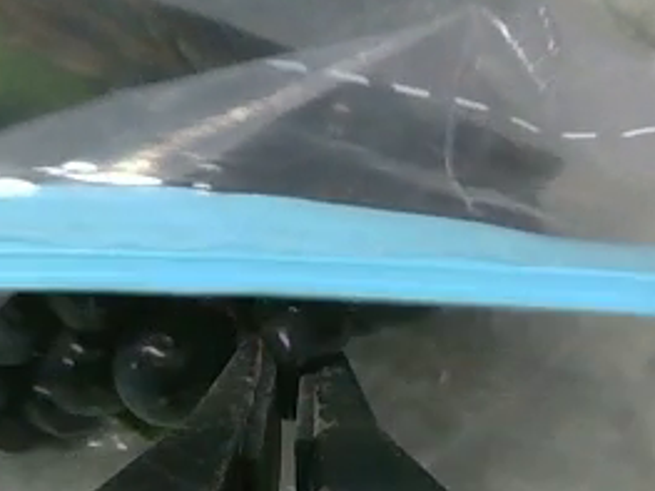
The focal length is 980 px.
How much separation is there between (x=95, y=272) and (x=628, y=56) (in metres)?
0.134

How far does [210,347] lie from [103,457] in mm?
56

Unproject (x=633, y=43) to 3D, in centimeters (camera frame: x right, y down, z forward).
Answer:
(5.9, -3.9, 18.9)

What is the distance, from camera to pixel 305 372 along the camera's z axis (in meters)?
0.134

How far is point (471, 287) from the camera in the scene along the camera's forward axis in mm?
89

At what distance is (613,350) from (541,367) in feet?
0.044

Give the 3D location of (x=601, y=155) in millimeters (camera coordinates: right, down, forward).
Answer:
(51, -17, 180)

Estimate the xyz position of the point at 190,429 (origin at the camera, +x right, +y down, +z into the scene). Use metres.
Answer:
(-0.015, 0.020, 0.107)

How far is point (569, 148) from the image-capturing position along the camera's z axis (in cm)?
18.1

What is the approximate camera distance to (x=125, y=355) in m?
0.166

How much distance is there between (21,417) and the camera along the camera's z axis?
0.186 m

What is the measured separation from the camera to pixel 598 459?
0.569 ft

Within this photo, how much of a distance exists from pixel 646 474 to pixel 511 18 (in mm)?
89

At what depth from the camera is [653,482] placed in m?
0.170

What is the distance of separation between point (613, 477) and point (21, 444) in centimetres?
11.3

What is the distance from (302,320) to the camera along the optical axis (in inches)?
5.91

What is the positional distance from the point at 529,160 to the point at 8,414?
0.108 m

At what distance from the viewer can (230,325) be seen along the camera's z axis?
0.537ft
